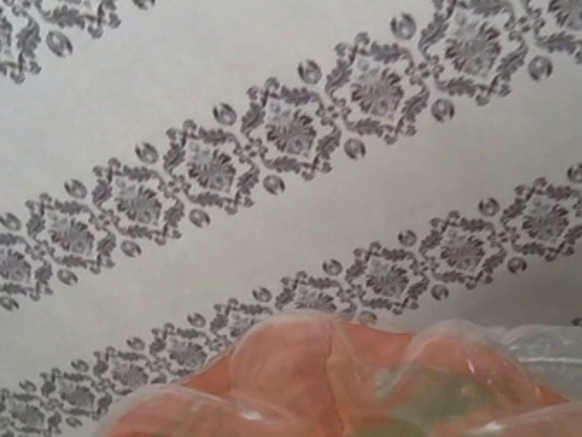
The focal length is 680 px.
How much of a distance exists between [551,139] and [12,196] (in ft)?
1.16

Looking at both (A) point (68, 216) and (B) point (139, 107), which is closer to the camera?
(B) point (139, 107)

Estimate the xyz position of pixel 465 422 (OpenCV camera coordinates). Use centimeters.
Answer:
(2.1, 2.4, 7.8)

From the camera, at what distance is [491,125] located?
40.8 centimetres

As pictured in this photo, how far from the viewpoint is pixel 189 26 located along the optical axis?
0.40 m

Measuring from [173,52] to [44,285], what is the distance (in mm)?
221

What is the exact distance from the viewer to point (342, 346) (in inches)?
3.59

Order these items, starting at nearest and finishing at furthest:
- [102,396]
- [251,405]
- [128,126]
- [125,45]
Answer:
[251,405]
[125,45]
[128,126]
[102,396]

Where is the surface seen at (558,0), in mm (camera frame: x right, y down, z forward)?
(144, -117, 362)

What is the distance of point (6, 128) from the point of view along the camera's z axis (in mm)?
449

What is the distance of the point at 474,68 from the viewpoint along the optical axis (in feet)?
1.28

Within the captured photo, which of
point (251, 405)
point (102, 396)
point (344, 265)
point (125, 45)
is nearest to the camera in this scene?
point (251, 405)

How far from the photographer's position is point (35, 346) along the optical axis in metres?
0.57

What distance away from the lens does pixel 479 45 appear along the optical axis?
38.2cm

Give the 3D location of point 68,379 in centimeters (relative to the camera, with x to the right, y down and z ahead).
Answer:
(-18.8, 13.7, 58.7)

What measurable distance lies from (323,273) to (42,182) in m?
0.20

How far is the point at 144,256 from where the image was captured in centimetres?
49.9

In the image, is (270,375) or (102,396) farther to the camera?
(102,396)

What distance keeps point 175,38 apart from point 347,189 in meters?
0.14

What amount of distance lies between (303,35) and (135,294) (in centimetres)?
23.9

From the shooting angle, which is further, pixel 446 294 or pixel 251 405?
pixel 446 294

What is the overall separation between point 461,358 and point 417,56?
1.065 feet

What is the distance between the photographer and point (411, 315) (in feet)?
1.66
